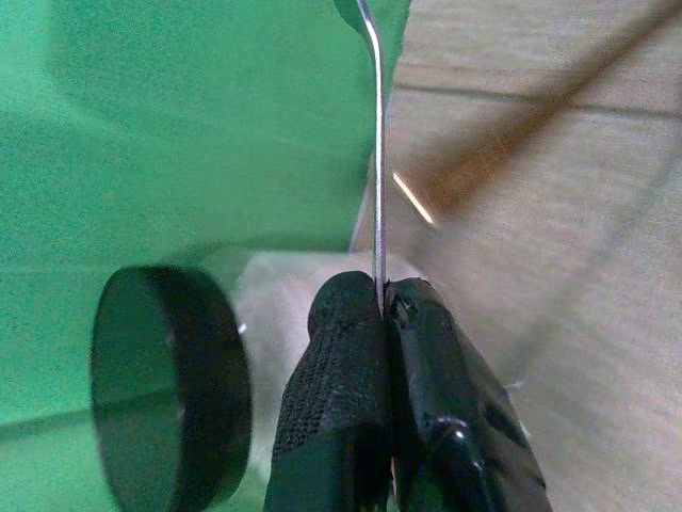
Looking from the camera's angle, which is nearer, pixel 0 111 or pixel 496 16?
pixel 0 111

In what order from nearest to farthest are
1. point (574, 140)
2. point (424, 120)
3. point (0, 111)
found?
point (0, 111), point (574, 140), point (424, 120)

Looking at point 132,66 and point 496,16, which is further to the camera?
point 496,16

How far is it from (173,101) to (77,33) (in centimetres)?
4.4

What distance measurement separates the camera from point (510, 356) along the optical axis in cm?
23.8

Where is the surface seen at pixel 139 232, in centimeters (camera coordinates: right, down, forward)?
(-10.5, -1.3, 22.2)

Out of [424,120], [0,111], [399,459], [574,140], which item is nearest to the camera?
[399,459]

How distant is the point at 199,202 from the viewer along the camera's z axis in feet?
0.766

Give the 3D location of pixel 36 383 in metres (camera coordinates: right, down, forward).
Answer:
(-0.160, 0.066, 0.224)

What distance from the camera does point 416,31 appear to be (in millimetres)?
278

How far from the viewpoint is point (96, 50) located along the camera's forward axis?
180 mm

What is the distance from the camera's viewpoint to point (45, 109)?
0.179 m

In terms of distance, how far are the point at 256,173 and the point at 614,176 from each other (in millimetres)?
180

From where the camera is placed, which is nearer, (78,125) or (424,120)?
(78,125)

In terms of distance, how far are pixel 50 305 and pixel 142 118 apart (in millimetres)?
102

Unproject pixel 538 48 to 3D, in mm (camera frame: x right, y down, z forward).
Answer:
(101, -108, 222)

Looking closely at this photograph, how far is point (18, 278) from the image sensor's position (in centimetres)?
19.9

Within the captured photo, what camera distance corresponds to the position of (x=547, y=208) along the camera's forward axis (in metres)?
0.221

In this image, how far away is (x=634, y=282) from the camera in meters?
0.192

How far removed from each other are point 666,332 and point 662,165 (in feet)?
0.234

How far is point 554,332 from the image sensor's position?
0.220 m

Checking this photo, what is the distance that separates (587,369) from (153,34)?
9.98 inches

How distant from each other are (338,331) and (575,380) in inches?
7.48
